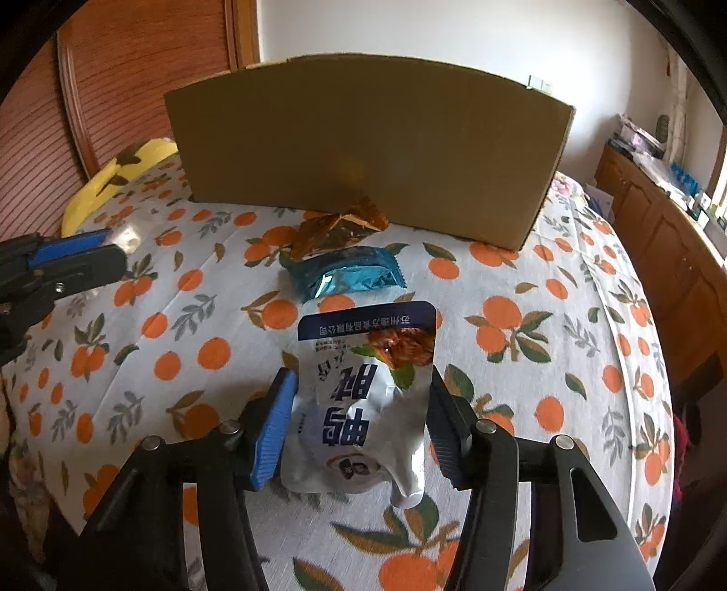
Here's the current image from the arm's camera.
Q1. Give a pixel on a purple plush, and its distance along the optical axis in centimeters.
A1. No purple plush in view, so I can't say.

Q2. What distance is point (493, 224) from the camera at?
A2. About 18 cm from the camera.

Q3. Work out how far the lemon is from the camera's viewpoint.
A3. This photo doesn't show any lemon.

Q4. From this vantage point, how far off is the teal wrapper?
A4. Around 16 cm.

